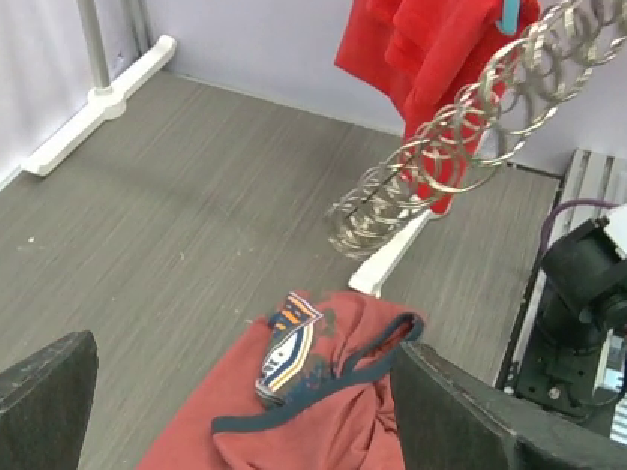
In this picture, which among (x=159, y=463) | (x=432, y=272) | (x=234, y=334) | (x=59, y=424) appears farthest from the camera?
(x=432, y=272)

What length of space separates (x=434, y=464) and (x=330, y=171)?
2.402ft

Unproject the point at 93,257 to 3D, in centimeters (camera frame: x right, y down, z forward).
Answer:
(-28.1, 2.8, 73.0)

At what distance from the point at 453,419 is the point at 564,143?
2.772 feet

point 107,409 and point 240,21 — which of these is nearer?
point 107,409

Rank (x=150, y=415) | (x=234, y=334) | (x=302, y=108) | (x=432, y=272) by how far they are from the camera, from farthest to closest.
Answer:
(x=302, y=108)
(x=432, y=272)
(x=234, y=334)
(x=150, y=415)

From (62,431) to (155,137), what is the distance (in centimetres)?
81.6

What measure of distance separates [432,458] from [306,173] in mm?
730

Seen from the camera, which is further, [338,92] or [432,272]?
[338,92]

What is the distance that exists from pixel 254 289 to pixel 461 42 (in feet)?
1.18

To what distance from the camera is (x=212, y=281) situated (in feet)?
2.32

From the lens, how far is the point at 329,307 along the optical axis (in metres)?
0.63

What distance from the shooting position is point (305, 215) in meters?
0.78

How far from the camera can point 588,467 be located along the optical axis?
71 mm

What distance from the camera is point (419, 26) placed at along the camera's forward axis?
520 millimetres

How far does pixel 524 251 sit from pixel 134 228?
493 mm

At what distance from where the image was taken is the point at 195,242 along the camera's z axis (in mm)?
747

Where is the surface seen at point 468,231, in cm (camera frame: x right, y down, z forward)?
(19.3, -0.3, 76.5)

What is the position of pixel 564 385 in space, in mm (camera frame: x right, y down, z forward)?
(253, 152, 611)

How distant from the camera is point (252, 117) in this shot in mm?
915

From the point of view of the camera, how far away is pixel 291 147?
2.853 ft

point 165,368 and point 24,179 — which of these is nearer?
point 165,368

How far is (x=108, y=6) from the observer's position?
953 mm
